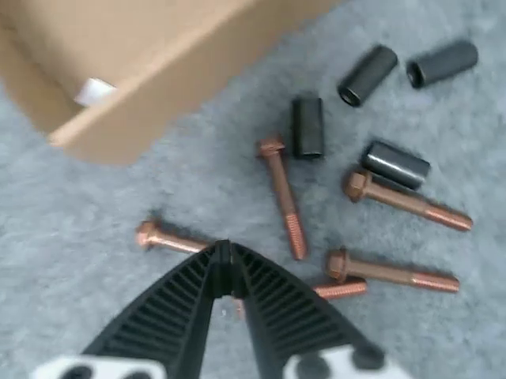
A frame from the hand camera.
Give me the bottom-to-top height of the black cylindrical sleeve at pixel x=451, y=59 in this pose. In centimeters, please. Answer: 1.7cm
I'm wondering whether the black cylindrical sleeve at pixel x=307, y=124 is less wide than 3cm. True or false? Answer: True
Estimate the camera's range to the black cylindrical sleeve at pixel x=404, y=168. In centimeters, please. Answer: 19.9cm
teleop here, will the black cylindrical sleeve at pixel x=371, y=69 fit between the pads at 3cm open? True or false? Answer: True
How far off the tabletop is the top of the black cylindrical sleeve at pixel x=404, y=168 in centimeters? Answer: 1.7cm
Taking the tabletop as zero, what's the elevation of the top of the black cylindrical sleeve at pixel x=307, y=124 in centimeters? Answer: 1.7cm
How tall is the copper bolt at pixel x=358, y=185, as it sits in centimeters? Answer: 1.7cm
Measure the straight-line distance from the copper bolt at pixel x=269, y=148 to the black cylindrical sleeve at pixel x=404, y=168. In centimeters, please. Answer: 7.6cm
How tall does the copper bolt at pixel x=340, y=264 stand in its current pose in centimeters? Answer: 1.7cm
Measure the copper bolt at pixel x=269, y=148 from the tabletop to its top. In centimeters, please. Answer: 1.6cm
